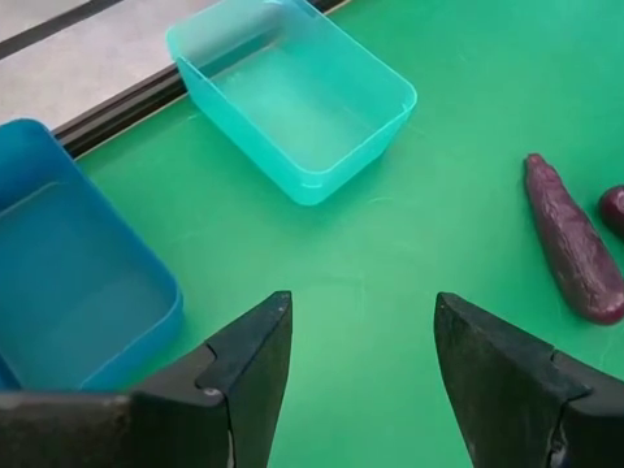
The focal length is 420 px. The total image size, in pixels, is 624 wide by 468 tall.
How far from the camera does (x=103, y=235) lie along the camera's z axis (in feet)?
1.050

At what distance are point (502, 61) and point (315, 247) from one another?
1.011ft

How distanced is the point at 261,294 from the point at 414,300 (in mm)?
119

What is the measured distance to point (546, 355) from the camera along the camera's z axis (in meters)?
0.070

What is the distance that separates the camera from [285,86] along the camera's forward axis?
1.323ft

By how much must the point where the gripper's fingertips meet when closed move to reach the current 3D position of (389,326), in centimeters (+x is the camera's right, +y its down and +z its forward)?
(4.8, 5.1, 21.1)

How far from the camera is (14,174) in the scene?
30.7cm

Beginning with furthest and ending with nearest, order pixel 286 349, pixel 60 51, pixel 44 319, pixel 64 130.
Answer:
pixel 60 51 → pixel 64 130 → pixel 44 319 → pixel 286 349

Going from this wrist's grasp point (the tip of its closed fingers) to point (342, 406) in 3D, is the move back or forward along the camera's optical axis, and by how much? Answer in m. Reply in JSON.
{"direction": "forward", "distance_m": 0.183}

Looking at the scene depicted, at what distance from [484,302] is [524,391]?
293mm

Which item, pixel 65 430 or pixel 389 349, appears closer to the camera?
pixel 65 430

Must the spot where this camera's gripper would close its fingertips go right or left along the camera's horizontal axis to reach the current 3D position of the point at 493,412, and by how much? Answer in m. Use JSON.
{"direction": "right", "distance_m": 0.022}

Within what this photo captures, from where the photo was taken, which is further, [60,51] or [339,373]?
[60,51]

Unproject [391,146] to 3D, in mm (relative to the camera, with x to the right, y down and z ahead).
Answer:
(74, -82, 392)

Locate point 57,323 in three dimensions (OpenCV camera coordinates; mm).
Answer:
(-177, 62, 291)

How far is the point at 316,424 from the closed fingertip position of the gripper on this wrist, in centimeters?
20.7

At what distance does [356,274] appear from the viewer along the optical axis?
335 mm

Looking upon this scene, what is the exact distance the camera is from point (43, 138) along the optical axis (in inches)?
11.93

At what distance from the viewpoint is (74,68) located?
4.313 feet

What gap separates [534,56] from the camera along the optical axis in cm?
46.5

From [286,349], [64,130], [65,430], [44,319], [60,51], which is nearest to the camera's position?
[65,430]

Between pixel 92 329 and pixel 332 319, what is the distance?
170 millimetres

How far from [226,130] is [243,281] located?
13.6 cm

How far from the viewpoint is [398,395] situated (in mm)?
299

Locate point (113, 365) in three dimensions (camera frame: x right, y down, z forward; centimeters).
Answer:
(-11.9, 7.9, 25.1)

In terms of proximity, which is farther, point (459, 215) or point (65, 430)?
point (459, 215)

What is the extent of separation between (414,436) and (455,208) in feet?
0.626
